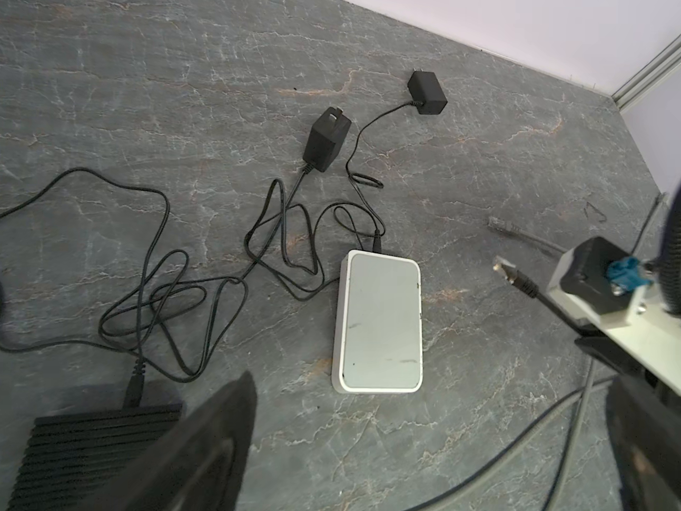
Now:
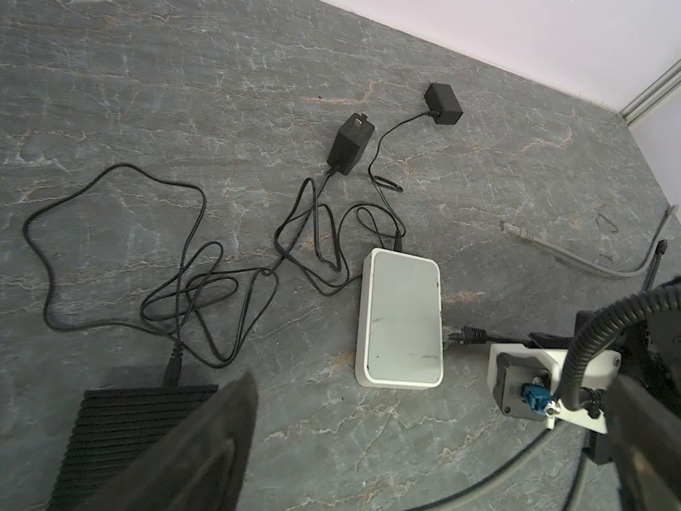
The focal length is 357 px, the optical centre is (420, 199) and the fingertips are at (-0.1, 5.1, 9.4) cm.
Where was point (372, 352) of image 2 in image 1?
[347, 360]
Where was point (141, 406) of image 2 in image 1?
[98, 431]
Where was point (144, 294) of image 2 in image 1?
[104, 307]
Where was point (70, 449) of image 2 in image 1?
[20, 480]
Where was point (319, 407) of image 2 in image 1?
[294, 417]
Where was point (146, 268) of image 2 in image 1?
[106, 280]
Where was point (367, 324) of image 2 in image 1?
[343, 330]
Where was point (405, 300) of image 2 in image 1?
[383, 303]
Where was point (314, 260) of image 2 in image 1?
[288, 264]
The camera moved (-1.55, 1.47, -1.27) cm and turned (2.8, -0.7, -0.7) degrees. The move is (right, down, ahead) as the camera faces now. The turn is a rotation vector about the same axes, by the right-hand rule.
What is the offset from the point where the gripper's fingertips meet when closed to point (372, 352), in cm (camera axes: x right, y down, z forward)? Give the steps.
In image 1: (347, 360)
Lens distortion: small
With the camera's turn undone = (347, 360) rotated by (-2.8, 0.7, 0.7) degrees = (348, 380)
Shift in y = 380 - 352 = 28 px
Pixels from centre = 380 - 199 = 181 px
Depth = (focal length * move down - pixels from centre * move ahead) / shift = (357 * 1.47 - 181 * (-1.27)) / 28 = (524.79 - (-229.87)) / 28 = 754.66 / 28 = 27.0 cm
Right of the camera: about -3.7 cm
Down from the camera: about 10.8 cm
Offset = (right, down, depth) - fingertips = (-3.7, 10.8, 27.0) - (-0.1, 5.1, 9.4) = (-3.6, 5.7, 17.6) cm
Between the fingers? no
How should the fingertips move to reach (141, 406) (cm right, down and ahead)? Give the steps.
In image 1: (98, 431)
Lens distortion: small
With the camera's turn undone = (98, 431) rotated by (-2.8, 0.7, 0.7) degrees = (92, 450)
Shift in x = 92 - 141 = -49 px
Pixels from centre = 92 - 420 = -328 px
Depth = (focal length * move right - pixels from centre * move ahead) / shift = (357 * (-1.55) - (-328) * (-1.27)) / (-49) = (-553.35 - 416.56) / (-49) = -969.91 / (-49) = 19.8 cm
Right of the camera: about -15.6 cm
Down from the camera: about 10.8 cm
Offset = (right, down, depth) - fingertips = (-15.6, 10.8, 19.8) - (-0.1, 5.1, 9.4) = (-15.5, 5.7, 10.4) cm
Between the fingers? no
